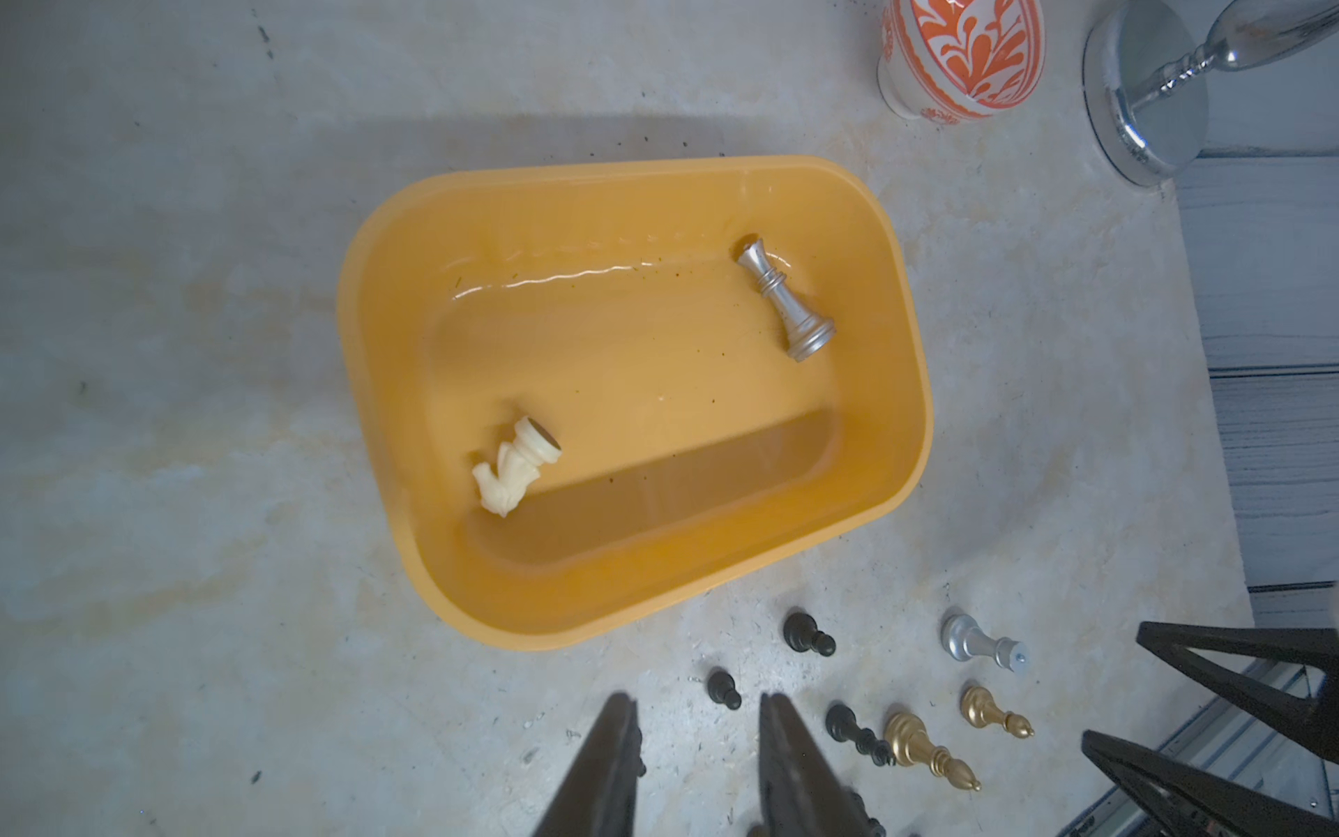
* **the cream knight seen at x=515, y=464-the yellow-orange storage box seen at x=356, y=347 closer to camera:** the yellow-orange storage box
